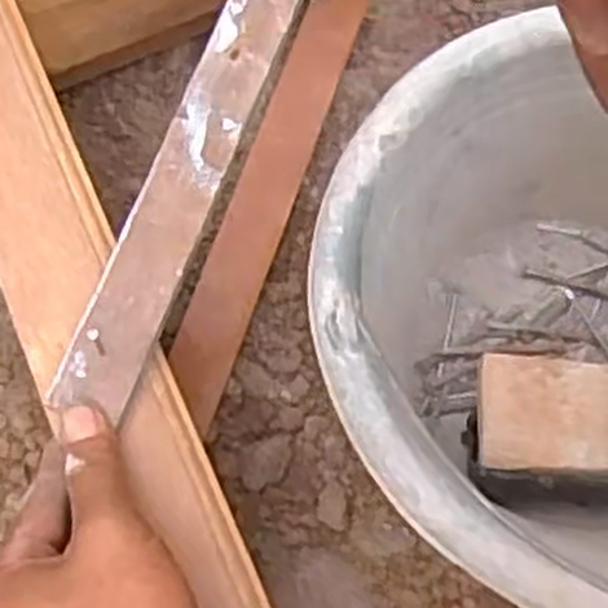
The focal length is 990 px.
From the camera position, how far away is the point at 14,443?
54.4 cm

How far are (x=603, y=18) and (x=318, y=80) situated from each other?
402 millimetres

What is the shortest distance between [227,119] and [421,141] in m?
0.09

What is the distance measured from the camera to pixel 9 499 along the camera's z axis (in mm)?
533

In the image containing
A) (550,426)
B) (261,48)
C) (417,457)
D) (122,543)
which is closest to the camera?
(122,543)

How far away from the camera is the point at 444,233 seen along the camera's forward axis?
550 mm

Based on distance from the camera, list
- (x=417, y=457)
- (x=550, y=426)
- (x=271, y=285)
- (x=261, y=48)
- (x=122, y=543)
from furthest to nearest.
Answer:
(x=271, y=285) > (x=550, y=426) > (x=261, y=48) > (x=417, y=457) > (x=122, y=543)

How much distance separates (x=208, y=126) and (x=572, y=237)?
24.0 centimetres

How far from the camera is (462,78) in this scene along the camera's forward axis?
1.422 feet

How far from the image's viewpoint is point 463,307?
569 millimetres

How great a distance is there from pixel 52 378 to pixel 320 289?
116 millimetres

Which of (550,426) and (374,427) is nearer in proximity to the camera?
(374,427)

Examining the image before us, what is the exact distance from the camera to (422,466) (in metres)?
0.39

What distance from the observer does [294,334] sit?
58.0cm

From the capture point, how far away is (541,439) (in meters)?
0.52

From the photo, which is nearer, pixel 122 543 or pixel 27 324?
pixel 122 543

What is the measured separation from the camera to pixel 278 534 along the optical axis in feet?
1.75

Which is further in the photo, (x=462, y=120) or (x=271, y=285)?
(x=271, y=285)

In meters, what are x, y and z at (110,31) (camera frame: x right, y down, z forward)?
(-0.109, -0.154, 0.542)

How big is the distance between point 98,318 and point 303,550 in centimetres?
18.9

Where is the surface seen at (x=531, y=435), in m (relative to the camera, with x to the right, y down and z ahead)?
(0.110, 0.063, 0.517)

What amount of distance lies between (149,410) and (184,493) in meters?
0.04

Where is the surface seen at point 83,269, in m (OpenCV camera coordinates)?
(-0.095, -0.015, 0.423)
